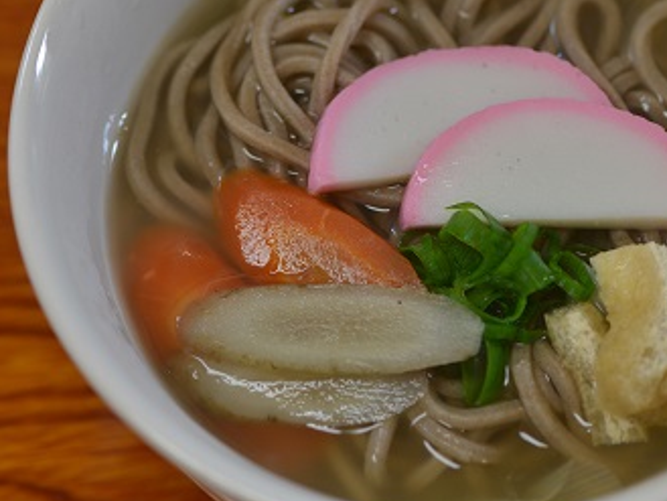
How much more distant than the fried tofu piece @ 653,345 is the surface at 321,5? 57 millimeters
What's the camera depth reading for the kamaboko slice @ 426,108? 359 millimeters
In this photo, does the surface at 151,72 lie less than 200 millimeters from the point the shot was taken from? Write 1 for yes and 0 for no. 0
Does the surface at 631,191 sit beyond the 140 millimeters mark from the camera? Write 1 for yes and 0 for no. 1
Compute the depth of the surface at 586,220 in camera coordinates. 346 millimeters
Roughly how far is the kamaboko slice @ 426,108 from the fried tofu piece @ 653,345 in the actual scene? 65 millimeters
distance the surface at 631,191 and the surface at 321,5 75 millimeters
